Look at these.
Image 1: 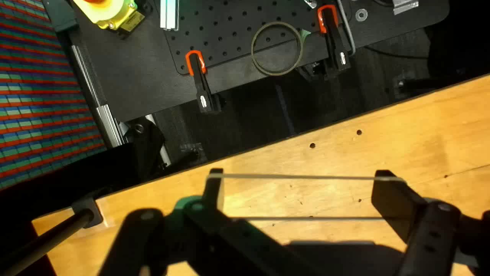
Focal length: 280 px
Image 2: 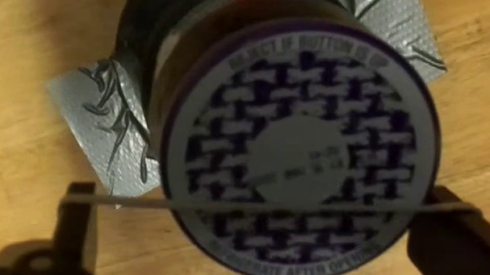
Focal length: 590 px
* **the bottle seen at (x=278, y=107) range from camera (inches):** 6
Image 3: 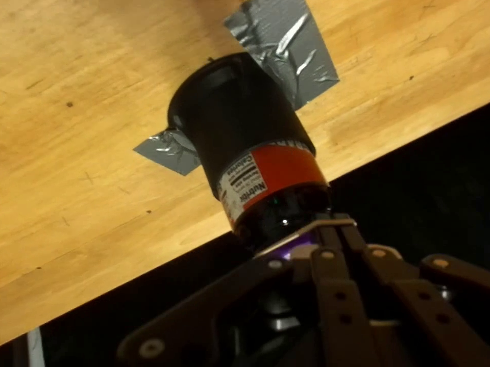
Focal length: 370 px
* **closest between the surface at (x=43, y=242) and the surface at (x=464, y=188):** surface at (x=43, y=242)
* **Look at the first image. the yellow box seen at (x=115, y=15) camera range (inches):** 18
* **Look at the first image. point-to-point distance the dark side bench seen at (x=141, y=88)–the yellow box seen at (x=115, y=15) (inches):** 5
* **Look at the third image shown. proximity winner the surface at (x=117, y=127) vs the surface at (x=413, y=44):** surface at (x=117, y=127)
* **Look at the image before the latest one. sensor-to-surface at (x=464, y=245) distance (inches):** 6
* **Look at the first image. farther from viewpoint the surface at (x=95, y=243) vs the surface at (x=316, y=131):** surface at (x=95, y=243)
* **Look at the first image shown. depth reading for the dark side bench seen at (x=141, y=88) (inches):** 21
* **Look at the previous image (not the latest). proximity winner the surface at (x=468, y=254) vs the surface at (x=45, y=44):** surface at (x=468, y=254)
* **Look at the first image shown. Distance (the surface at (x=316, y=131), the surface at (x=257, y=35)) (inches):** 8
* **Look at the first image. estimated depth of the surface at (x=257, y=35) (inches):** 19
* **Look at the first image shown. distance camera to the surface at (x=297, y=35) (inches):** 19
